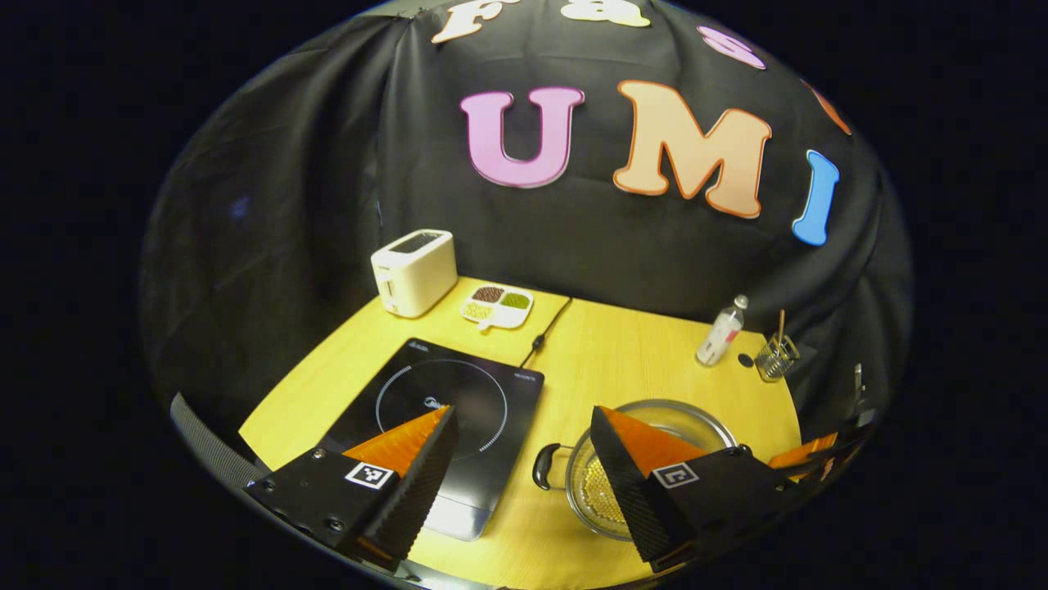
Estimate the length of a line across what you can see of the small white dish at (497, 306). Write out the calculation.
Physical size ~ 16.9 cm
Edges: (462, 307), (531, 307)
Size in pixels = 531 - 462 = 69 px
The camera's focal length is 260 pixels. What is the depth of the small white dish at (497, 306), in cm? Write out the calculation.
Depth = focal length * physical size / size in pixels = 260 * 16.9 / 69 = 63.7 cm
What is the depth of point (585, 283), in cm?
63.0
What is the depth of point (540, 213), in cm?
55.8
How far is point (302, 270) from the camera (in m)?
0.54
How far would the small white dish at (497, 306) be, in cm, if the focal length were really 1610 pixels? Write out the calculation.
Depth = focal length * physical size / size in pixels = 1610 * 16.9 / 69 = 394.3 cm
